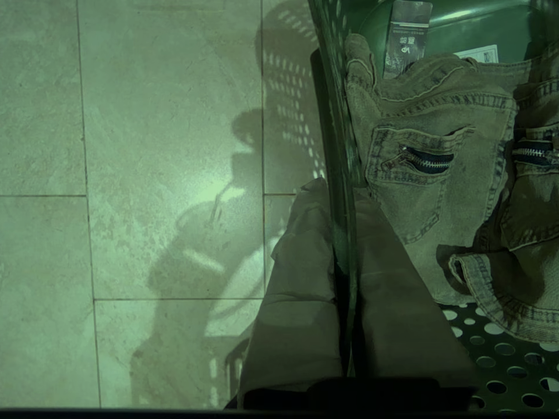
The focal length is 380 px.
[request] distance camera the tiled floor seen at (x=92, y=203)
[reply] 775 mm
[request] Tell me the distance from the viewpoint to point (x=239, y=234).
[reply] 767 mm
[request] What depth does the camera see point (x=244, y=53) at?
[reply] 740 mm
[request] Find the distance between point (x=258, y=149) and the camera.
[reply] 752 mm
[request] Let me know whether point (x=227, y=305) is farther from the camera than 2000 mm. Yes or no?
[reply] no
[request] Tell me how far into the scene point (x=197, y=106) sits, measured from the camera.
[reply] 750 mm
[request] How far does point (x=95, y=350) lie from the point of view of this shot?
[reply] 800 mm
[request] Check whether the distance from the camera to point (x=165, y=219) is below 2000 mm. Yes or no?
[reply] yes
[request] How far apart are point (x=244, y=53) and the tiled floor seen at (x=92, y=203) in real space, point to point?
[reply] 425 mm
